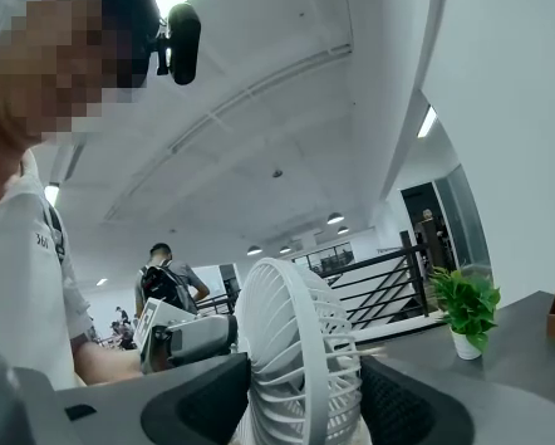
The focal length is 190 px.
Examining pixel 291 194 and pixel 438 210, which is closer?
pixel 438 210

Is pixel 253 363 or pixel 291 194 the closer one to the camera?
pixel 253 363

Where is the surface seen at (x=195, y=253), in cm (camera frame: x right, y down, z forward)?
(-223.3, 76.8, 493.0)

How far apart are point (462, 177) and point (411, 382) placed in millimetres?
4859

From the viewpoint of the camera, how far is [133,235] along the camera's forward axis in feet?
13.666

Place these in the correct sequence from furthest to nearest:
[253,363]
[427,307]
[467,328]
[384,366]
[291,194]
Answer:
1. [291,194]
2. [427,307]
3. [467,328]
4. [253,363]
5. [384,366]

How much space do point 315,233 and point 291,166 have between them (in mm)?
1947

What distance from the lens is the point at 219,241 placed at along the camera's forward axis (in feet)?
17.741

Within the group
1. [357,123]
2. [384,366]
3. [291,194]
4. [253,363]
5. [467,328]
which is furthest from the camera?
[291,194]

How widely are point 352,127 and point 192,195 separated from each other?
367.5cm

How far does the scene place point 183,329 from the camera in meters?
0.147

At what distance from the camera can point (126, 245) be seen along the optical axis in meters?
4.192

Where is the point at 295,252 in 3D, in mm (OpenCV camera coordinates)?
(511, 830, 5294)

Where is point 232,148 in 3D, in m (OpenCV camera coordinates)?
(-0.804, -1.330, 3.417)

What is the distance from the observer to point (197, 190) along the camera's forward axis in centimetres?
422.2

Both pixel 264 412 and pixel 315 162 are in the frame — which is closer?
pixel 264 412

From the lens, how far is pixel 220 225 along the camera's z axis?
5.545 metres

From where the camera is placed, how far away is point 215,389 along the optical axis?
55 millimetres

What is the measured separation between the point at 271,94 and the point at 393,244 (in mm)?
3919

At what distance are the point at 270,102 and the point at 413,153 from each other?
310.7cm

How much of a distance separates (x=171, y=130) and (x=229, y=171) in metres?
1.652

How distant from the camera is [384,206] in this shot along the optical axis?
14.170 ft

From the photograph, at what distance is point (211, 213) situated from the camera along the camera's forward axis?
510.9 cm
